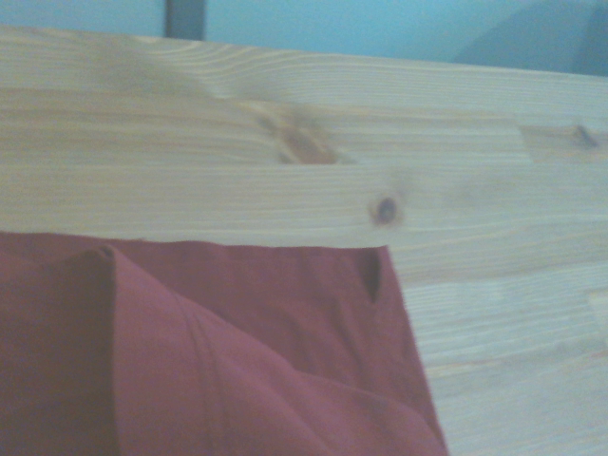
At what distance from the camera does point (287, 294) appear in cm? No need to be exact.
29 cm
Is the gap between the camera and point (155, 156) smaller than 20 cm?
no
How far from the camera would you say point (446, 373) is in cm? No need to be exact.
30 cm
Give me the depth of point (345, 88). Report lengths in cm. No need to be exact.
38 cm
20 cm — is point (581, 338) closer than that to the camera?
no
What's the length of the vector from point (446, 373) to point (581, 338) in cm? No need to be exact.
10 cm
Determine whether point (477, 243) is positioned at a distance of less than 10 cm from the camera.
no
